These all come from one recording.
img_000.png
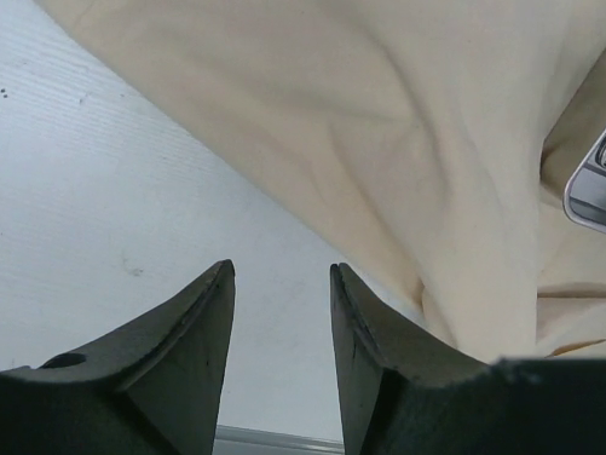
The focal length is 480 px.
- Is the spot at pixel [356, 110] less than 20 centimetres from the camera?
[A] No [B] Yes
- A
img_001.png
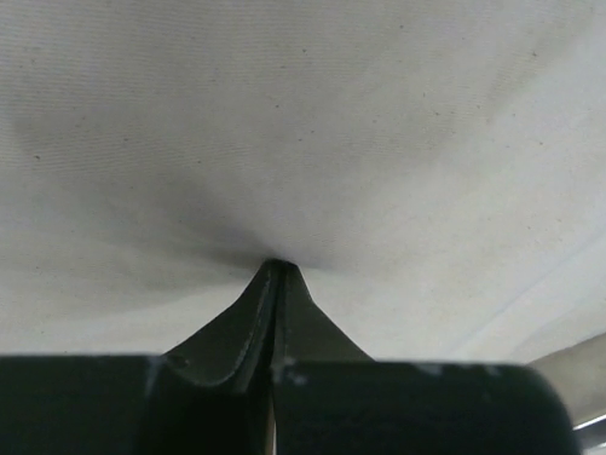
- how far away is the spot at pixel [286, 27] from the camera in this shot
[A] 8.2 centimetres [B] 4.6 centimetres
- A
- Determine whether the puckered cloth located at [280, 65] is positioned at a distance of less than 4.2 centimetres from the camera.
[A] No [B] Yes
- A
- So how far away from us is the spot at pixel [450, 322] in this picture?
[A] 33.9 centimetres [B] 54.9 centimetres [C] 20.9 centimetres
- C
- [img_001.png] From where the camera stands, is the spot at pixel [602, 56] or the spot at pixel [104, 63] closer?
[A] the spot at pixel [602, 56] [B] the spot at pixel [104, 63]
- B
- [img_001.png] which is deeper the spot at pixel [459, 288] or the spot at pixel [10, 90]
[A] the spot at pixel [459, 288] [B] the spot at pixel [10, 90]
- A
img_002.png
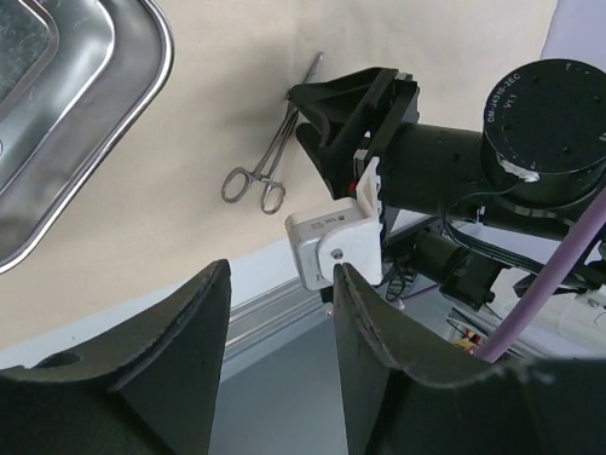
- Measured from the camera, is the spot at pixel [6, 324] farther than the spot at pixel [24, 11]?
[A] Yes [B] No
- A
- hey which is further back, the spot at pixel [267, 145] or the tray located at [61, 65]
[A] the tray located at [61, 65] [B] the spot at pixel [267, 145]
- B
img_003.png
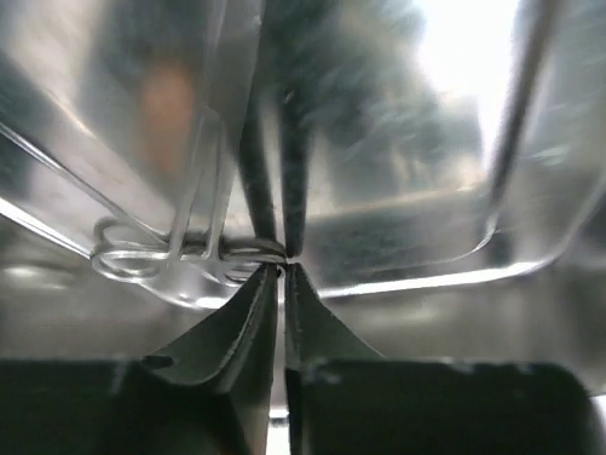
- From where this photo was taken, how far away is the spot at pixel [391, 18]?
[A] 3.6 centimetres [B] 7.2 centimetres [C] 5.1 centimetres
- B
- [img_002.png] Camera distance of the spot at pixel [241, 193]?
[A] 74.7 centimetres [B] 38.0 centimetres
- B
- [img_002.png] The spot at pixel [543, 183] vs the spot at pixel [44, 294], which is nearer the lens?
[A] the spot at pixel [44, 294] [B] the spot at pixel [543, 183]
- B
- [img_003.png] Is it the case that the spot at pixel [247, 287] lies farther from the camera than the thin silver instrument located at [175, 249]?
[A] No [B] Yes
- A
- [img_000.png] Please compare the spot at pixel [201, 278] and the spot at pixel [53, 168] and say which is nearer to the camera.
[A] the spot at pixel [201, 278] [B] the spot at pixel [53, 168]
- A
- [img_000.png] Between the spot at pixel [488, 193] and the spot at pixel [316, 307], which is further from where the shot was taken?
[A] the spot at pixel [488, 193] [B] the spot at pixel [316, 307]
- B
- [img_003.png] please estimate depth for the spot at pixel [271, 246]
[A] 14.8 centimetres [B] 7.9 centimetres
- A
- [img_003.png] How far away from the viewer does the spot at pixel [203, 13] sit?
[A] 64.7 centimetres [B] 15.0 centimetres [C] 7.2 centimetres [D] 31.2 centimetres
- C
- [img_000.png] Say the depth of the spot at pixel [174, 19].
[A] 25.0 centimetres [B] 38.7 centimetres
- A
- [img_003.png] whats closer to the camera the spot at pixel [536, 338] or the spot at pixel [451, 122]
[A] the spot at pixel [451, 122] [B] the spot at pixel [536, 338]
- A
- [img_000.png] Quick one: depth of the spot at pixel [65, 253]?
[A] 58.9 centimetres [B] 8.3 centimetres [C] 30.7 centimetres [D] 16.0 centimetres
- C
